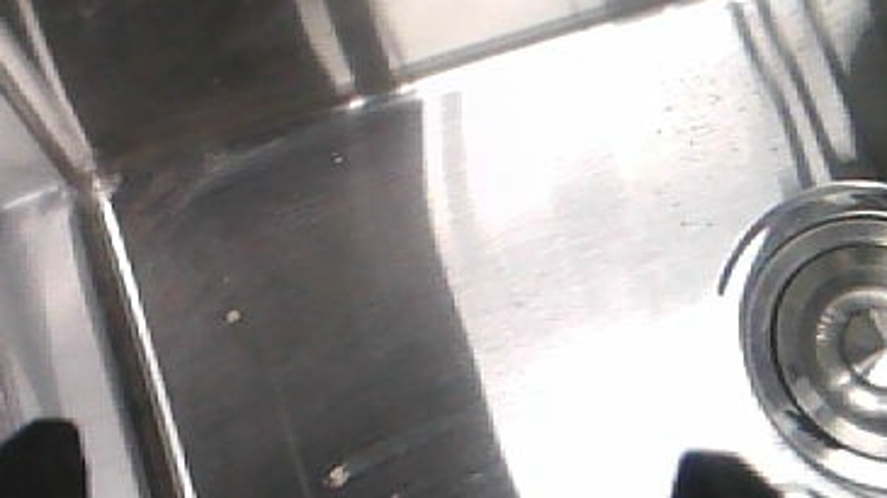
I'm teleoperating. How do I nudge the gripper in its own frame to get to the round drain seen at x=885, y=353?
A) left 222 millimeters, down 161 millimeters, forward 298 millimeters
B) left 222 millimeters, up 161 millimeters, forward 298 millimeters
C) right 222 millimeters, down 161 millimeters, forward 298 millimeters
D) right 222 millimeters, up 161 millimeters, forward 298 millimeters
C) right 222 millimeters, down 161 millimeters, forward 298 millimeters

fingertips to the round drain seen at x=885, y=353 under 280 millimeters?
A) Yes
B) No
B) No

